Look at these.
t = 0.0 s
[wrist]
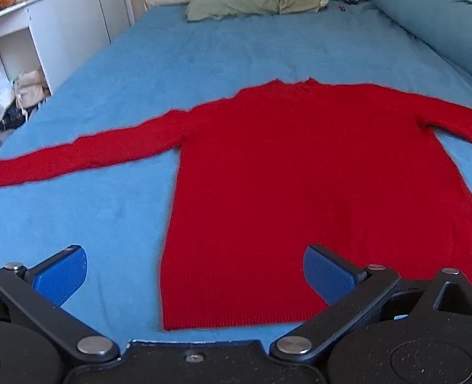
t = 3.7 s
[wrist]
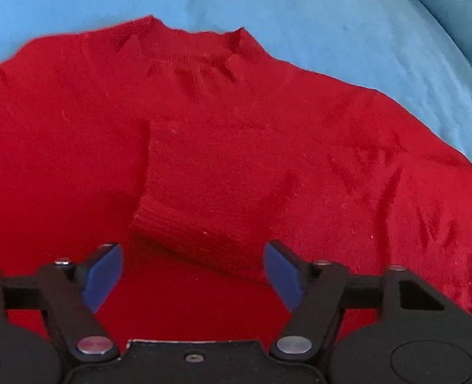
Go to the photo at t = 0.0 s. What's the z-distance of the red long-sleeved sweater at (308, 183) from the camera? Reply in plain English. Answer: Seen from the camera, the red long-sleeved sweater at (308, 183) lies at a depth of 45cm.
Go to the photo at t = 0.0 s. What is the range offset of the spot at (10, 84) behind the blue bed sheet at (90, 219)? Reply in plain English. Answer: How much farther the spot at (10, 84) is than the blue bed sheet at (90, 219) from the camera: 64cm.
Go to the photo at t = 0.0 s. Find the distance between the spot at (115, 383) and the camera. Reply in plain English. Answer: The z-distance from the camera to the spot at (115, 383) is 5cm.
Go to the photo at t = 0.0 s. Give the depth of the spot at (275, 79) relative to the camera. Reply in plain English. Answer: The spot at (275, 79) is at a depth of 72cm.
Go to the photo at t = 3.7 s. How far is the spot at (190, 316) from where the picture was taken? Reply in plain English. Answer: The range from the camera to the spot at (190, 316) is 14cm.
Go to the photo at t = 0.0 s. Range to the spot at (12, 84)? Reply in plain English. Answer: The depth of the spot at (12, 84) is 107cm.
